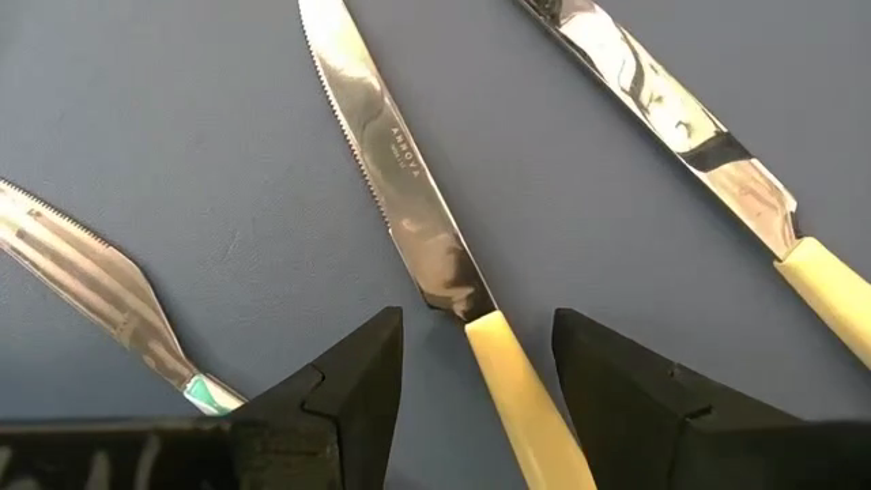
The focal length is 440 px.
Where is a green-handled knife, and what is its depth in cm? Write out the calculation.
Location: (83, 267)
Edges: (96, 321), (139, 269)
Size in the image = sqrt((139 - 96)**2 + (321 - 269)**2) = 67 px
Real size ~ 1.8 cm
Distance from the camera = focal length * real size / size in the image = 440 * 1.8 / 67 = 11.8 cm
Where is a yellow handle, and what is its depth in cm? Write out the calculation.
Location: (551, 460)
Edges: (501, 418), (550, 397)
Size in the image = sqrt((550 - 501)**2 + (418 - 397)**2) = 53 px
Real size ~ 1.1 cm
Distance from the camera = focal length * real size / size in the image = 440 * 1.1 / 53 = 9.1 cm
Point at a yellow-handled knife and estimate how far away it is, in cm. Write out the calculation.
Location: (581, 26)
Edges: (699, 179), (738, 142)
Size in the image = sqrt((738 - 699)**2 + (179 - 142)**2) = 54 px
Real size ~ 1.3 cm
Distance from the camera = focal length * real size / size in the image = 440 * 1.3 / 54 = 10.6 cm
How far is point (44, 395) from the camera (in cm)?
11.7
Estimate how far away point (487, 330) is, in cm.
10.1
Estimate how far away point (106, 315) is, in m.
0.116
